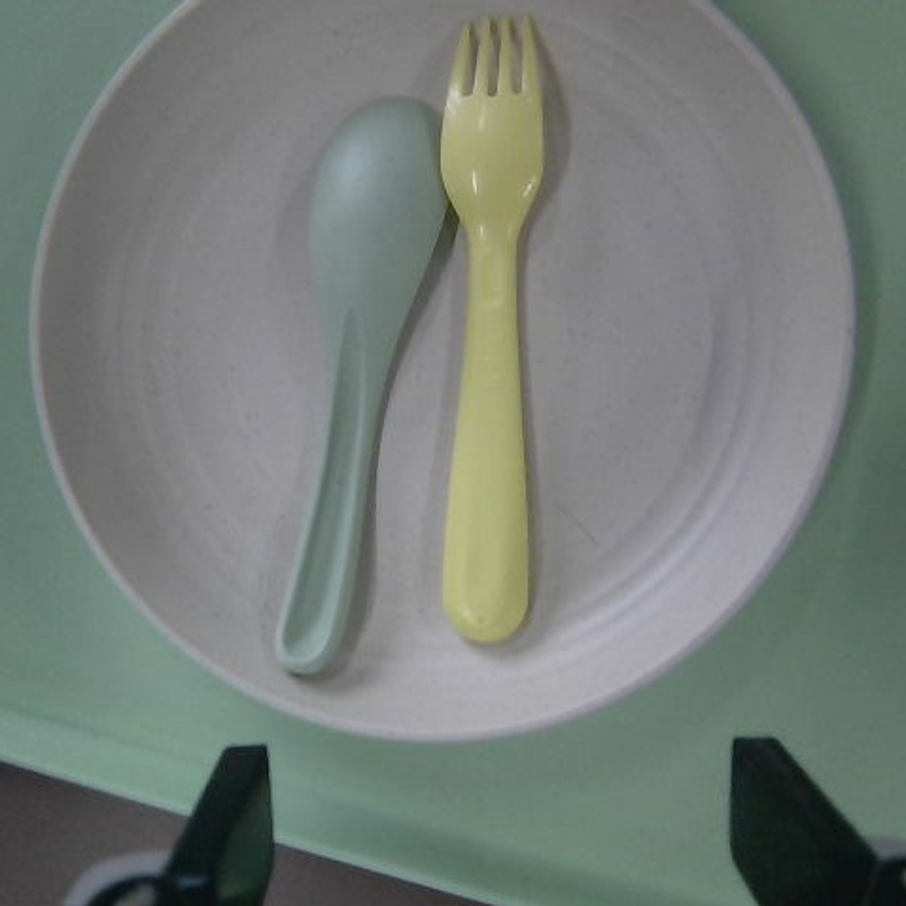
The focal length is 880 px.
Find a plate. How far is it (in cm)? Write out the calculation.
Pixel: (685, 284)
Opposite edges: (34, 369), (850, 369)
Size in pixels = 850 - 34 = 816 px
True size: about 19.6 cm
Distance from the camera = focal length * true size / size in pixels = 880 * 19.6 / 816 = 21.1 cm
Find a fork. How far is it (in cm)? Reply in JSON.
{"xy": [492, 137], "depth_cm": 21.9}
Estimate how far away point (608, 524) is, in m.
0.230
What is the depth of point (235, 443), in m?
0.240
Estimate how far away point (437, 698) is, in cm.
22.0
